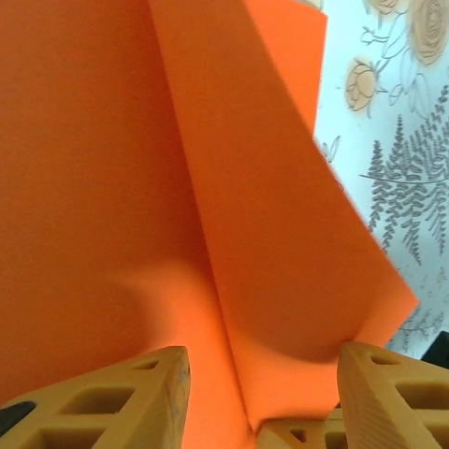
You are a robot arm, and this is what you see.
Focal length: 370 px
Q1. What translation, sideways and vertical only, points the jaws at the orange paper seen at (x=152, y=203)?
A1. Left: 28 millimetres, up: 37 millimetres

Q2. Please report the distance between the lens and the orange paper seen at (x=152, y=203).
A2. Approx. 92 millimetres

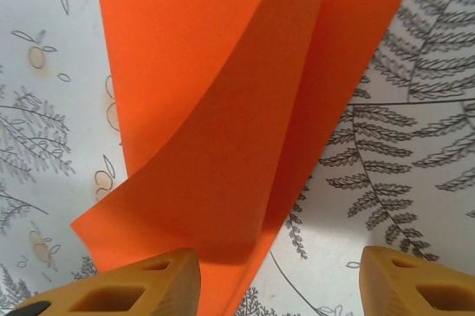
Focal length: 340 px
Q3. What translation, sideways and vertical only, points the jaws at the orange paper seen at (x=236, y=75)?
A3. Left: 11 millimetres, up: 50 millimetres

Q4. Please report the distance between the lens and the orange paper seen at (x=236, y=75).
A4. Approx. 81 millimetres

